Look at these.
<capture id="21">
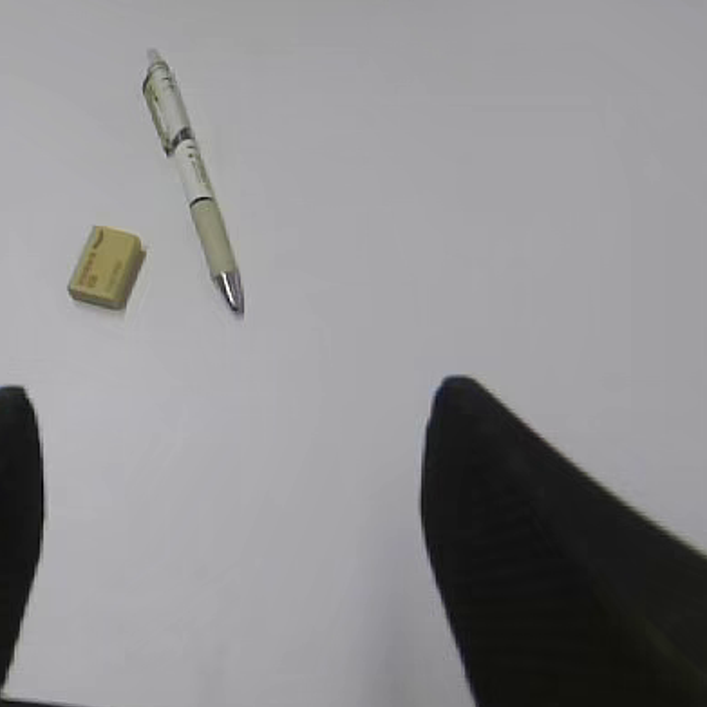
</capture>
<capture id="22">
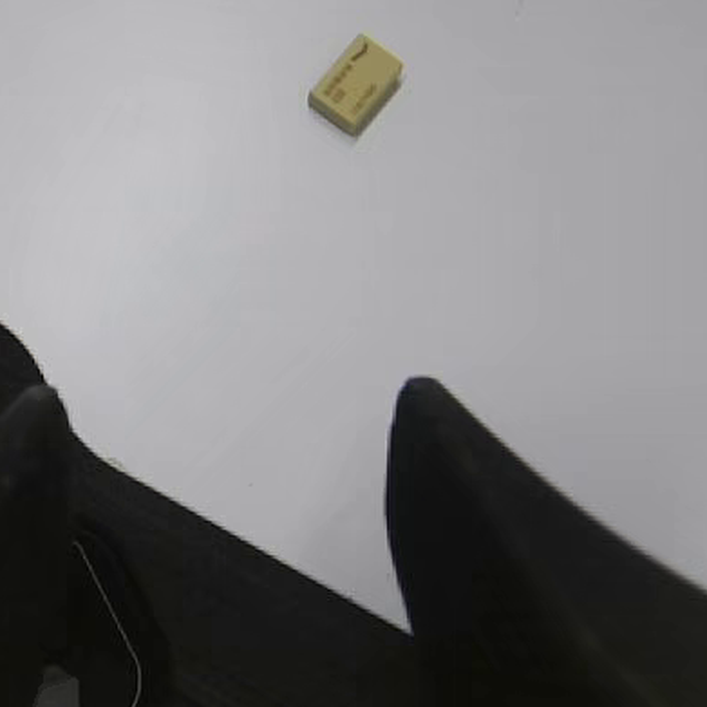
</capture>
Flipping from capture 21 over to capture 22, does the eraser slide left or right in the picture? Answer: right
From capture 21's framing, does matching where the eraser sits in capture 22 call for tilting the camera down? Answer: yes
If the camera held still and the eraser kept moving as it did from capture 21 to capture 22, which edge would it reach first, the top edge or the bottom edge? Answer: the top edge
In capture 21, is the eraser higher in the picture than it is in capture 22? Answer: no
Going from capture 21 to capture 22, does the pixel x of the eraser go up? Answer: yes
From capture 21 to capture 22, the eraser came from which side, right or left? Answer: left
